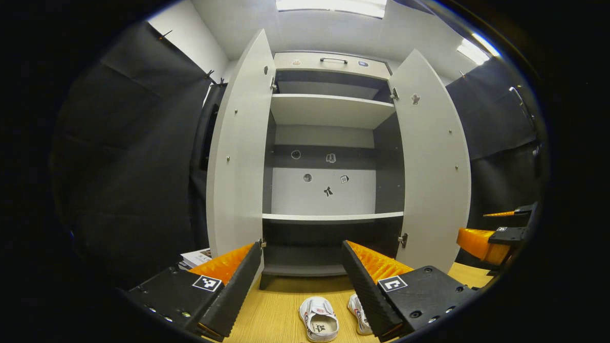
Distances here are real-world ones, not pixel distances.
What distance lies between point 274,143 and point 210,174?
21.59 inches

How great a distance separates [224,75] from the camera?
143.2 centimetres

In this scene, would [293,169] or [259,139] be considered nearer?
[259,139]

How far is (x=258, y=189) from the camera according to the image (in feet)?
1.414

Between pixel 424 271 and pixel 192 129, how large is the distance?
112.2cm

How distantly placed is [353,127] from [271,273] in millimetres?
782

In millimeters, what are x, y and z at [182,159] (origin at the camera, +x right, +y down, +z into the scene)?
(-686, -79, 733)

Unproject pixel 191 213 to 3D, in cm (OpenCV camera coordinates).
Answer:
(-65.4, 27.1, 74.9)

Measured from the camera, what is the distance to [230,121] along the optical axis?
25.1cm

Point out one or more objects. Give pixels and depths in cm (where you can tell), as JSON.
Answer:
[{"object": "shoe cabinet", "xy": [333, 156], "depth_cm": 74.8}, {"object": "wooden floor", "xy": [271, 319]}]

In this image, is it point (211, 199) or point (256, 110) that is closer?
point (211, 199)

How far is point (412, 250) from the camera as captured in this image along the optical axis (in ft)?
1.222

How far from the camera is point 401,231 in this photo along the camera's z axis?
454mm

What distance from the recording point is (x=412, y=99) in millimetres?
392

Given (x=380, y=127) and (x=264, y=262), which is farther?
(x=380, y=127)

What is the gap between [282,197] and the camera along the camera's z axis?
0.726m

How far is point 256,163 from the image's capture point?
0.411 meters

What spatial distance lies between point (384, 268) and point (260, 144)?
432 millimetres
